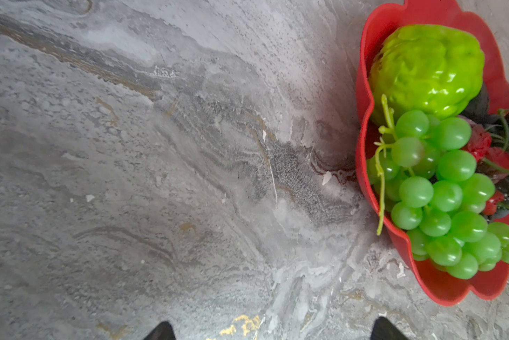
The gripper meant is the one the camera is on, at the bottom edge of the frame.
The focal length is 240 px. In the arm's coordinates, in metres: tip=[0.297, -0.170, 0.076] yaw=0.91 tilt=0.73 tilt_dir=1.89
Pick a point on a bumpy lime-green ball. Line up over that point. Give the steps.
Bumpy lime-green ball: pixel (430, 60)
Where the gripper would land: (225, 294)
Error right in the picture ≈ 0.114 m
Error up in the picture ≈ 0.140 m
Picture right, in the arm's axes = (cos(yaw), sin(yaw)) = (cos(0.91), sin(0.91)) = (0.614, 0.790)
Picture up, in the arm's axes = (-sin(yaw), cos(yaw)) = (-0.790, 0.614)
Move = error right · picture right + error up · picture up = 0.114 · (0.614, 0.790) + 0.140 · (-0.790, 0.614) = (-0.041, 0.176) m
Target = tip + move = (0.297, -0.170) + (-0.041, 0.176) = (0.256, 0.006) m
Distance to move = √((-0.041)² + 0.176²) = 0.181 m
Lined up already (within 0.02 m)? 0.181 ≥ 0.02, so no
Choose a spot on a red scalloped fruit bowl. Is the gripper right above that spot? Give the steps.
Red scalloped fruit bowl: pixel (430, 7)
Where the gripper would land: (225, 294)
Error right in the picture ≈ 0.157 m
Error up in the picture ≈ 0.211 m
Picture right, in the arm's axes = (cos(yaw), sin(yaw)) = (cos(0.91), sin(0.91)) = (0.614, 0.790)
Picture up, in the arm's axes = (-sin(yaw), cos(yaw)) = (-0.790, 0.614)
Move = error right · picture right + error up · picture up = 0.157 · (0.614, 0.790) + 0.211 · (-0.790, 0.614) = (-0.070, 0.254) m
Target = tip + move = (0.297, -0.170) + (-0.070, 0.254) = (0.227, 0.084) m
Distance to move = √((-0.070)² + 0.254²) = 0.263 m
Lined up (within 0.02 m)? 0.263 ≥ 0.02, so no
